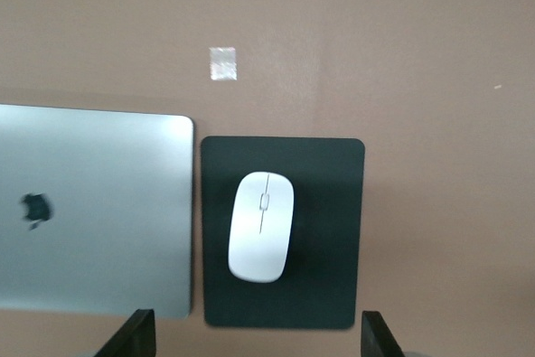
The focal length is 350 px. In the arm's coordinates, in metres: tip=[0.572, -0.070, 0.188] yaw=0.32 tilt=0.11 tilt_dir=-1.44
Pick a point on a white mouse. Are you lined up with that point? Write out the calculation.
White mouse: at (261, 223)
Where the gripper would land: (274, 211)
Gap right in the image ≈ -0.013 m
Gap up in the image ≈ -0.011 m
Image right, in the arm's axes = (cos(yaw), sin(yaw)) = (cos(0.32), sin(0.32)) = (0.949, 0.315)
Image up, in the arm's axes = (-sin(yaw), cos(yaw)) = (-0.315, 0.949)
Move = gap right · image right + gap up · image up = -0.013 · (0.949, 0.315) + (-0.011) · (-0.315, 0.949) = (-0.009, -0.015) m
New position = tip + move = (0.572, -0.070) + (-0.009, -0.015) = (0.563, -0.085) m
Distance to move = √((-0.009)² + (-0.015)²) = 0.017 m
Lined up (within 0.02 m)? 0.017 < 0.02, so yes
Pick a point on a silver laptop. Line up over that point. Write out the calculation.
Silver laptop: at (90, 186)
Where the gripper would land: (274, 211)
Gap right in the image ≈ -0.182 m
Gap up in the image ≈ 0.030 m
Image right, in the arm's axes = (cos(yaw), sin(yaw)) = (cos(0.32), sin(0.32)) = (0.949, 0.315)
Image up, in the arm's axes = (-sin(yaw), cos(yaw)) = (-0.315, 0.949)
Move = gap right · image right + gap up · image up = -0.182 · (0.949, 0.315) + 0.030 · (-0.315, 0.949) = (-0.182, -0.029) m
New position = tip + move = (0.572, -0.070) + (-0.182, -0.029) = (0.390, -0.099) m
Distance to move = √((-0.182)² + (-0.029)²) = 0.184 m
Lined up already (within 0.02 m)? 0.184 ≥ 0.02, so no
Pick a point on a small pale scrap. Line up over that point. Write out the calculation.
Small pale scrap: at (222, 56)
Where the gripper would land: (274, 211)
Gap right in the image ≈ -0.047 m
Gap up in the image ≈ 0.151 m
Image right, in the arm's axes = (cos(yaw), sin(yaw)) = (cos(0.32), sin(0.32)) = (0.949, 0.315)
Image up, in the arm's axes = (-sin(yaw), cos(yaw)) = (-0.315, 0.949)
Move = gap right · image right + gap up · image up = -0.047 · (0.949, 0.315) + 0.151 · (-0.315, 0.949) = (-0.092, 0.128) m
New position = tip + move = (0.572, -0.070) + (-0.092, 0.128) = (0.480, 0.058) m
Distance to move = √((-0.092)² + 0.128²) = 0.158 m
Lined up already (within 0.02 m)? 0.158 ≥ 0.02, so no
